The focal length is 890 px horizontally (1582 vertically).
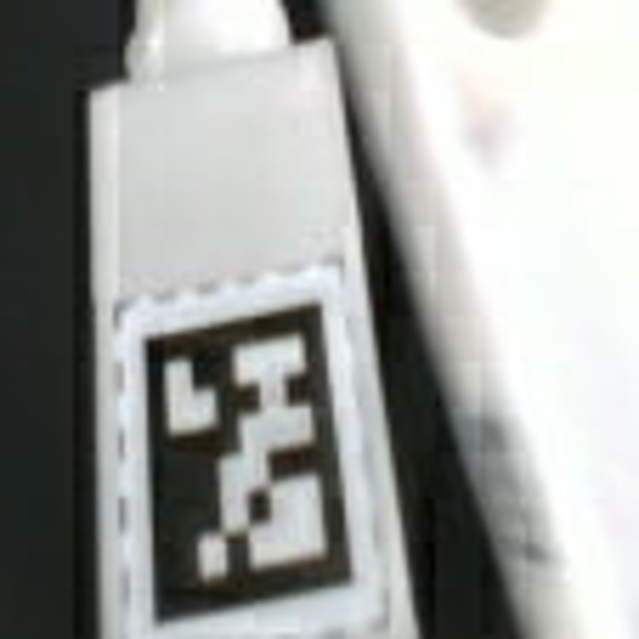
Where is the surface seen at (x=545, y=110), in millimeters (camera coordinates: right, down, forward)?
(49, -26, 205)

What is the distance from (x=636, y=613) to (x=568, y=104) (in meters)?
0.063

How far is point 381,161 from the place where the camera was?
0.670ft

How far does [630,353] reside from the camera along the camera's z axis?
0.202 metres

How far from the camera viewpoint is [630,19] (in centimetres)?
21.0

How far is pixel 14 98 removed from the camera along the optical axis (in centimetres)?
20.3

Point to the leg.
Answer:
(245, 200)

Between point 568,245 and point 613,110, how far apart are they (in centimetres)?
2.1

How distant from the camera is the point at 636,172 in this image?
0.679ft

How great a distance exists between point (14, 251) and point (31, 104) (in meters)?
0.020

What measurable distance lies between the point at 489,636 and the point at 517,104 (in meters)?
0.065

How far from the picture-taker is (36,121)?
0.203 meters

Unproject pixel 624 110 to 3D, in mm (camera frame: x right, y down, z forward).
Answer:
(67, -26, 208)

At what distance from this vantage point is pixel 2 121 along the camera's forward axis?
20.3 cm

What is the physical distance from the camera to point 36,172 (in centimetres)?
20.2
